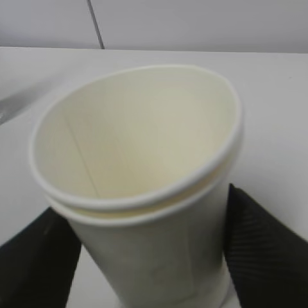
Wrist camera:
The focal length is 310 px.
Tell me if the cup near (x=141, y=160) is nearer to the camera than 100 mm.
Answer: No
Is it the case that the surface at (x=81, y=68) lies farther from the camera than the surface at (x=92, y=281)?
Answer: Yes
What's the depth of the surface at (x=99, y=214) in this frame? Reply in plain English.
Answer: From where the picture was taken, the surface at (x=99, y=214) is about 80 mm away.
So how far away from us is the surface at (x=301, y=212) in this picture? Reply in plain English.
Answer: The camera depth at the surface at (x=301, y=212) is 165 mm.
how far behind the surface at (x=4, y=241), depth-wise, is the surface at (x=290, y=89)? Reply in plain English.
Answer: Depth-wise, the surface at (x=290, y=89) exceeds the surface at (x=4, y=241) by 65 mm.
How far from the camera would you say the surface at (x=45, y=232) is? Reply in plain English.
Answer: The distance from the camera to the surface at (x=45, y=232) is 88 mm.
